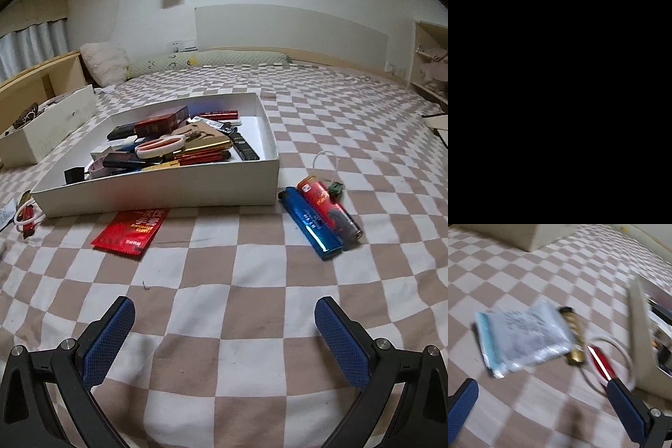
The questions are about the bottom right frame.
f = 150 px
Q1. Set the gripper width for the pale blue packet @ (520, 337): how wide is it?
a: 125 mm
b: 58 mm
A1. b: 58 mm

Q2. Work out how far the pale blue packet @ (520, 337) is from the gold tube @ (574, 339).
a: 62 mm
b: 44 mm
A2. a: 62 mm

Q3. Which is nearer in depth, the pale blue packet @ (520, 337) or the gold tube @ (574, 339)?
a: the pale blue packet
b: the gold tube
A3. a: the pale blue packet

